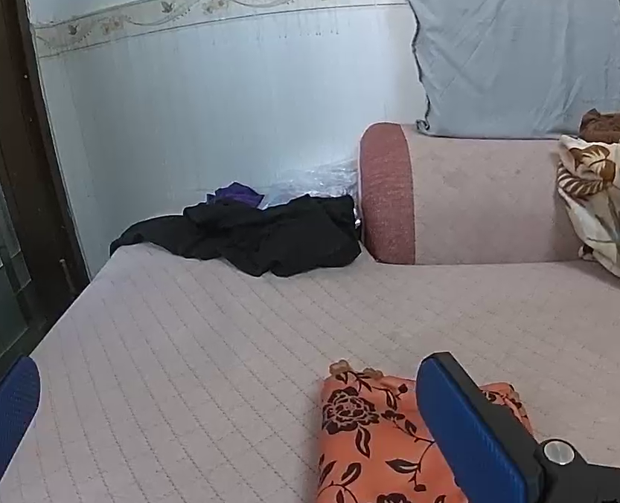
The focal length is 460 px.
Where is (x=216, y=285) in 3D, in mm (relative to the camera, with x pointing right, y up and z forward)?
(-167, -62, 807)

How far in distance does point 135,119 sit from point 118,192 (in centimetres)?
22.9

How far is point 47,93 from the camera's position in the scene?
3.357ft

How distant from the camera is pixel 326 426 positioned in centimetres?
45.3

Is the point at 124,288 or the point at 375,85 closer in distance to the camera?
the point at 124,288

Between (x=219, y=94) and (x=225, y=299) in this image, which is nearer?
(x=225, y=299)

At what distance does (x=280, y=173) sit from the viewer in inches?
45.96

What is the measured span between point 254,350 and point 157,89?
78.0 centimetres

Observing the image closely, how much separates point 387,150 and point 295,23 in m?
0.382

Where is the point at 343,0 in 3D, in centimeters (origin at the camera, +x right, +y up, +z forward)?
(10.0, 58.5, 96.1)

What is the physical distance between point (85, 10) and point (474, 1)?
3.204ft

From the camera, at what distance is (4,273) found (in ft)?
3.066

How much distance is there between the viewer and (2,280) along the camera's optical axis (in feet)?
3.033

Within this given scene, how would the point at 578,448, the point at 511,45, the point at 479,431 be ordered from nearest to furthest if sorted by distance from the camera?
the point at 479,431 → the point at 578,448 → the point at 511,45

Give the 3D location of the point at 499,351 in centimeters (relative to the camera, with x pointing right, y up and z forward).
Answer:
(28.3, -14.7, 62.2)

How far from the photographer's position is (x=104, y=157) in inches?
46.55

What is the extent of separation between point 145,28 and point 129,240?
1.812 feet

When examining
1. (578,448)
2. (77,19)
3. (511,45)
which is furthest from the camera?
(77,19)

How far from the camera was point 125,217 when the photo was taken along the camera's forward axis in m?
1.268

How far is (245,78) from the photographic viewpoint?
1064 millimetres

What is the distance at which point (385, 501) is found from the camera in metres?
0.364

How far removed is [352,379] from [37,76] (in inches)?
41.96

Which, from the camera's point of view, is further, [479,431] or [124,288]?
[124,288]
